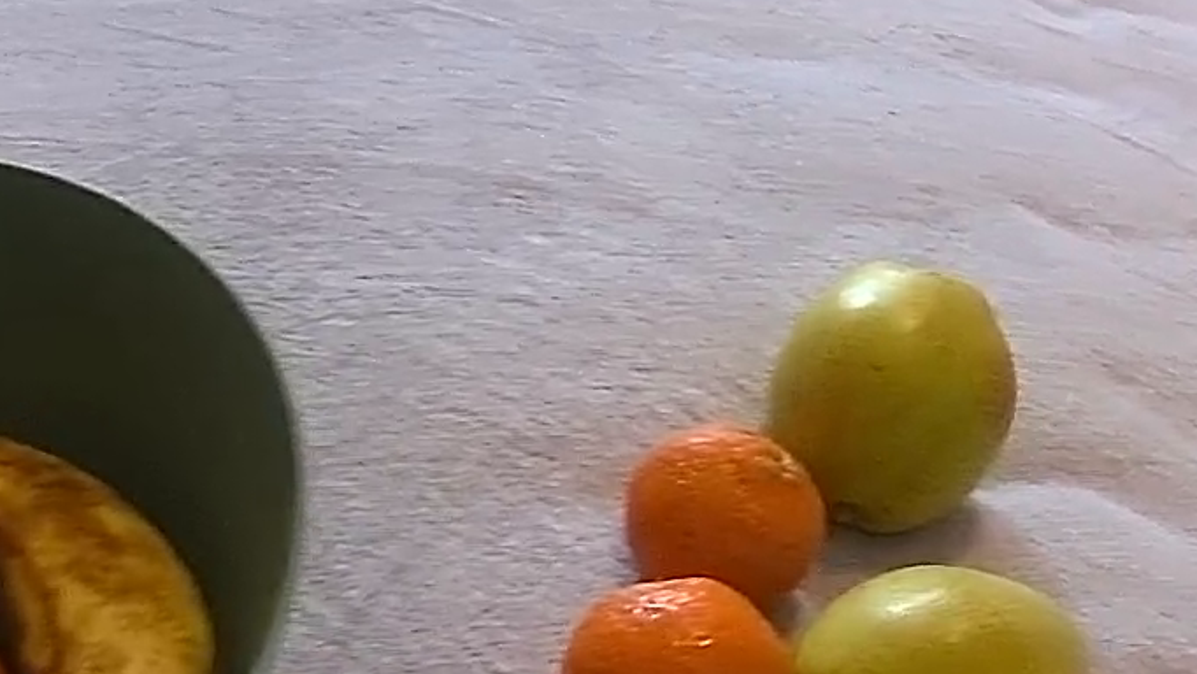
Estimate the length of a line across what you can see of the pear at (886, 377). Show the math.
Real size ≈ 6.3 cm
Edge pixels: (824, 293), (970, 490)
Size in pixels = √((970 − 824)² + (490 − 293)²) = 245 px
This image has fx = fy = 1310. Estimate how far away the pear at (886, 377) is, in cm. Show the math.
Depth = focal length × real size / size in pixels = 1310 × 6.3 / 245 = 33.7 cm
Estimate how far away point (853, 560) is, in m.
0.336
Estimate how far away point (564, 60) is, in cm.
47.3
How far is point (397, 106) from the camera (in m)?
0.431
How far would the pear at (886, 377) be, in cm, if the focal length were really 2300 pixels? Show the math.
Depth = focal length × real size / size in pixels = 2300 × 6.3 / 245 = 59.1 cm
